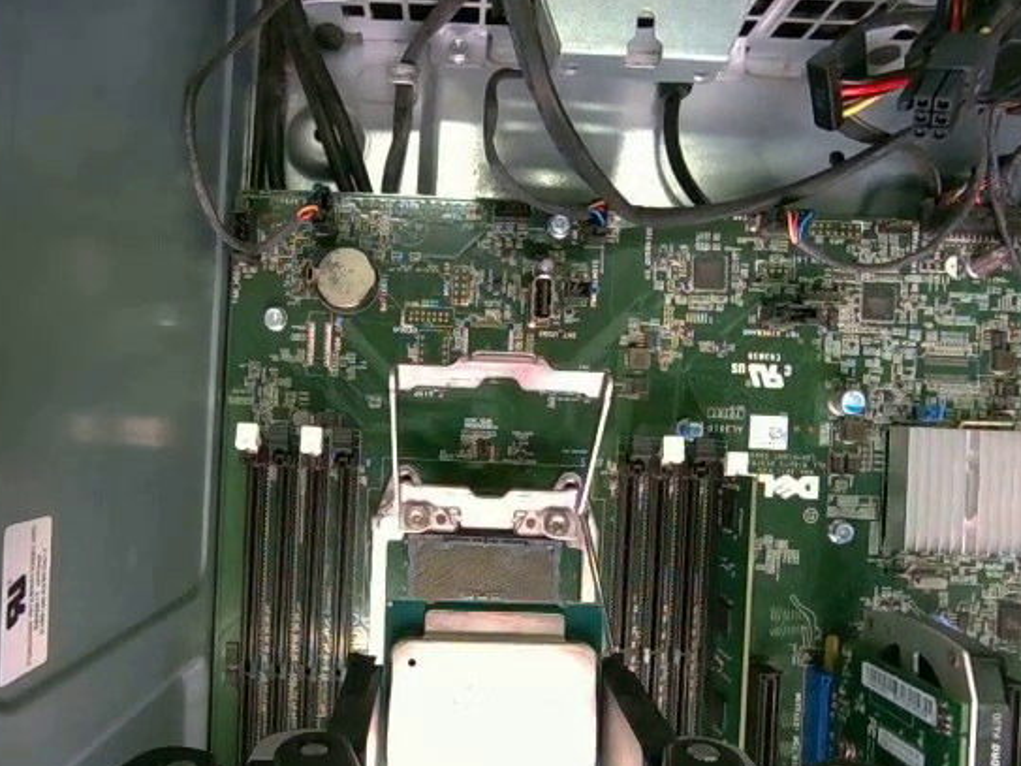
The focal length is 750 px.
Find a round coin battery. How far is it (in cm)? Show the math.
Pixel: (345, 277)
Endpoints: (331, 251), (359, 309)
Span in pixels = √((359 - 331)² + (309 - 251)²) = 64 px
Physical span ≈ 2.2 cm
Depth = focal length · physical span / span in pixels = 750 · 2.2 / 64 = 25.8 cm
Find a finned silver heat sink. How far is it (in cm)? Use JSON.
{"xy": [965, 490], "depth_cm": 24.1}
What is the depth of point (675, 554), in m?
0.25
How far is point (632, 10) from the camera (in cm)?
17.1
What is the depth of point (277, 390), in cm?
25.4
